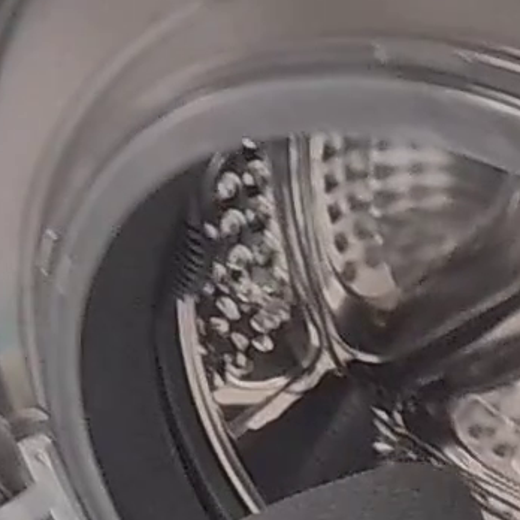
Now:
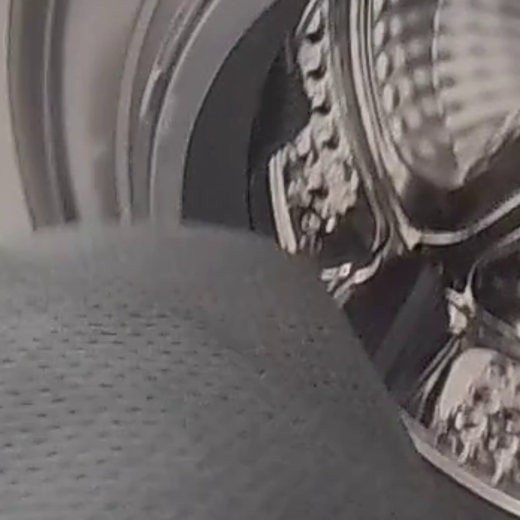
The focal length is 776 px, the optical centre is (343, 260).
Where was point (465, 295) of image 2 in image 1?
[393, 415]
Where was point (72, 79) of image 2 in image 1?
out of view
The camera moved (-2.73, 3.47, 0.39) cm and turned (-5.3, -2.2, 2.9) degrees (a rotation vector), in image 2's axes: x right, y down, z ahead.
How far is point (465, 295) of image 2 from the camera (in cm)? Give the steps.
In image 1: (393, 415)
Lens distortion: small
Without the rotation = (393, 415) rotated by (5.3, 2.2, -2.9) degrees = (428, 338)
Disparity in y = 338 - 295 = 43 px
Pixels from centre = 338 - 260 = 78 px
Depth = (focal length × move down - pixels from centre × move ahead) / disparity = (776 × 3.47 - 78 × 0.39) / 43 = (2692.72 - 30.42) / 43 = 2662.3 / 43 = 61.9 cm
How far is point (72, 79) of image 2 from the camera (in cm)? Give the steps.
In image 1: out of view, so can't triangulate
Estimated depth ≈ 29.0 cm
